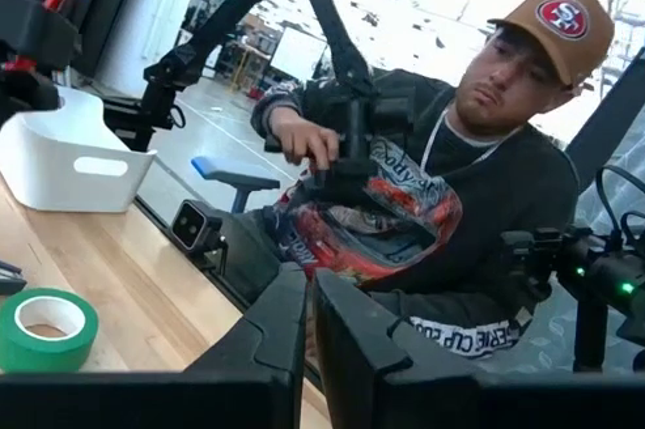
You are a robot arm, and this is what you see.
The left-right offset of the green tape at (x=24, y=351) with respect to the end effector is 158mm to the left.
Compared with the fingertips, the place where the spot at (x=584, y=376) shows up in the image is lower.
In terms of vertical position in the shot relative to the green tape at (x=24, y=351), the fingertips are further up.
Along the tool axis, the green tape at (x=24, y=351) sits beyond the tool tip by 110mm.
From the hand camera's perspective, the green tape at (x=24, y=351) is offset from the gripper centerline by 109mm down.
